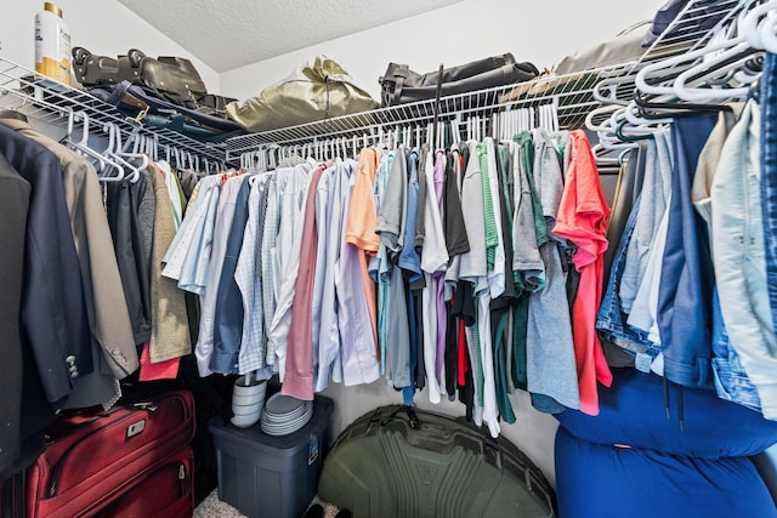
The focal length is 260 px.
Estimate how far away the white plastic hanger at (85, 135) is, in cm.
91.8
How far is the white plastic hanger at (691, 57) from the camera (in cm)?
47.1
